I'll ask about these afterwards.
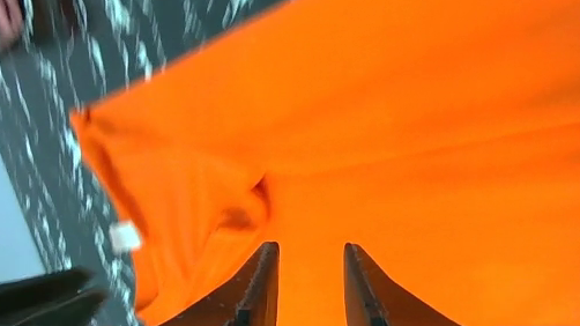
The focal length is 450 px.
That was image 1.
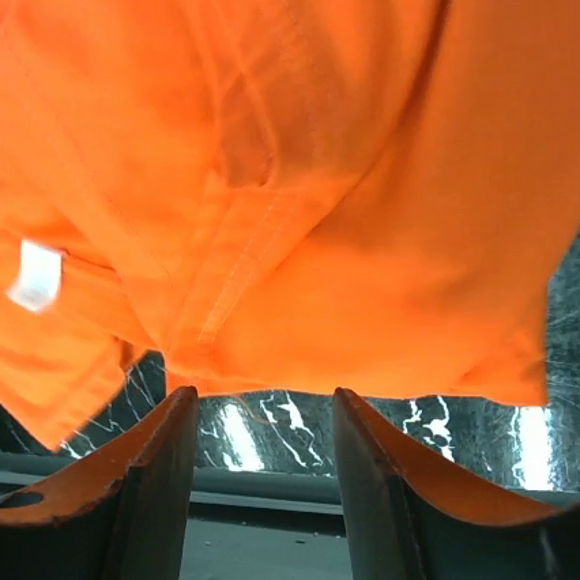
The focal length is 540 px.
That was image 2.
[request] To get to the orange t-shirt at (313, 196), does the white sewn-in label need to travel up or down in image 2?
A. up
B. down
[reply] A. up
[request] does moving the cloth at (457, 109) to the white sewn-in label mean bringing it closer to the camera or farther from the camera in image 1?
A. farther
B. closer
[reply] A. farther
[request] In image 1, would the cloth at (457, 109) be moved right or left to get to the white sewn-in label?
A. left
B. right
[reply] A. left
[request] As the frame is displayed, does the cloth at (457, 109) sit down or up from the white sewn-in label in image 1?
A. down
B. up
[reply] B. up
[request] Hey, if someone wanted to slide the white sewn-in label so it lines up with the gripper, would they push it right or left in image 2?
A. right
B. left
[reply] A. right
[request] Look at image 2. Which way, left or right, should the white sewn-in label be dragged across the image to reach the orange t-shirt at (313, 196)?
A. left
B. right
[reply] B. right
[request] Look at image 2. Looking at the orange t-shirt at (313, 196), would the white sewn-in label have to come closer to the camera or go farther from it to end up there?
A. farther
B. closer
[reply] B. closer
